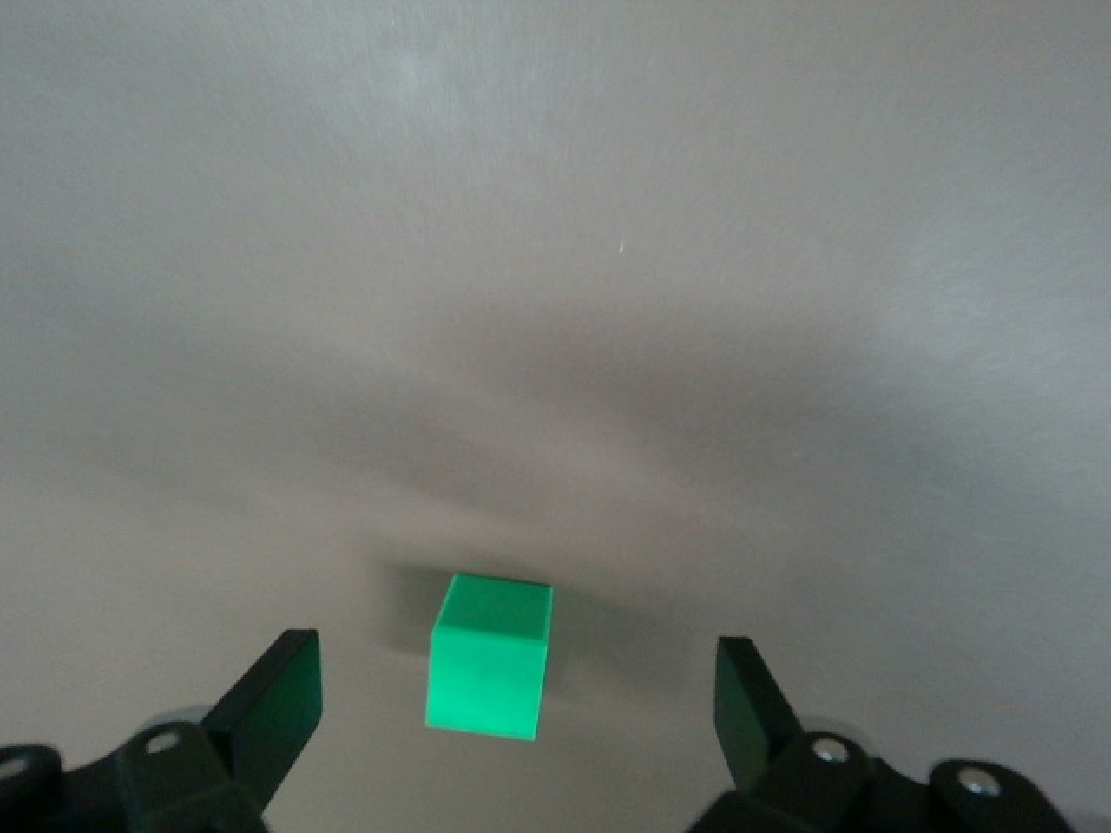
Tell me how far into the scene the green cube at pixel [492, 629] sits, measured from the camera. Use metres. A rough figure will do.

0.18 metres from the camera.

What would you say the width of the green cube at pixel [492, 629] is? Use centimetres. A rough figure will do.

3 centimetres

